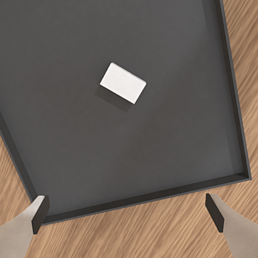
- TCP aim correction toward the block: Left by 0.2 centimeters and up by 3.8 centimeters
- the block depth from viewpoint: 19.4 centimeters
